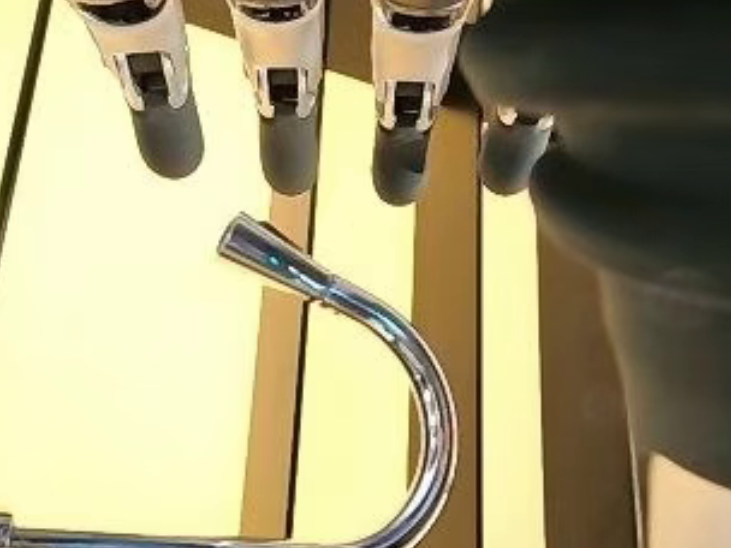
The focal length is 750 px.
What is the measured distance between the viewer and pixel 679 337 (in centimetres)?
7.8

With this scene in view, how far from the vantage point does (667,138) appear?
0.224 ft

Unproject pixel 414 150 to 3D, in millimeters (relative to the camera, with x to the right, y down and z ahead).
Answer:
(12, -30, 192)

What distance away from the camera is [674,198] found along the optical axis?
0.07 m

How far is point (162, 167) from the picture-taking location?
180 millimetres

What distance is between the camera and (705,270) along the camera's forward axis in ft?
0.23

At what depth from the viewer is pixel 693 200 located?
0.07 metres

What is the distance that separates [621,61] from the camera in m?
0.07

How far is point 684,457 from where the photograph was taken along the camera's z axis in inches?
3.39

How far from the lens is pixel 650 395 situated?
85 mm

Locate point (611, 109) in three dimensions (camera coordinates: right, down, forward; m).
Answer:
(0.021, -0.014, 0.068)

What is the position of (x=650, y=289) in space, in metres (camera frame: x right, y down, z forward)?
(0.028, 0.002, 0.076)
